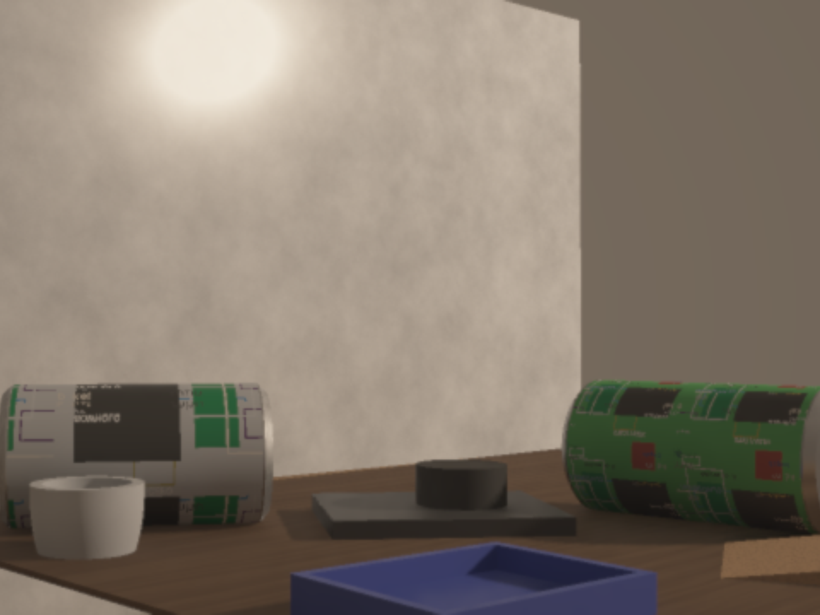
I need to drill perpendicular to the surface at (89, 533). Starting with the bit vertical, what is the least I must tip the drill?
81 degrees
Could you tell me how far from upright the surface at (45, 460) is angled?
2 degrees
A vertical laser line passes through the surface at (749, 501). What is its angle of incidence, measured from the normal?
57 degrees
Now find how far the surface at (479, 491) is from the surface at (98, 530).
17.9 cm
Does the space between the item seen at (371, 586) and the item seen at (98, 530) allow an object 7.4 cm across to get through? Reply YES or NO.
YES
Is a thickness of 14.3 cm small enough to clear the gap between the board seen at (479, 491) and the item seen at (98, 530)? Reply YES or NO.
NO
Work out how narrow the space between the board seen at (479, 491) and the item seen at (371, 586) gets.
8.3 cm
